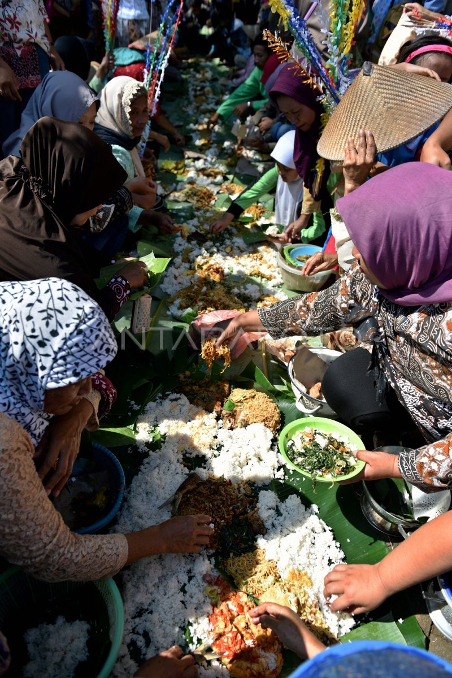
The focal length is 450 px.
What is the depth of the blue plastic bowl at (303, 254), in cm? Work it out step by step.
Endpoints: (283, 250), (321, 250)
True span ~ 32.0 cm
Span in pixels = 321 - 283 = 38 px
Distance = focal length * true span / span in pixels = 450 * 32.0 / 38 = 378.9 cm
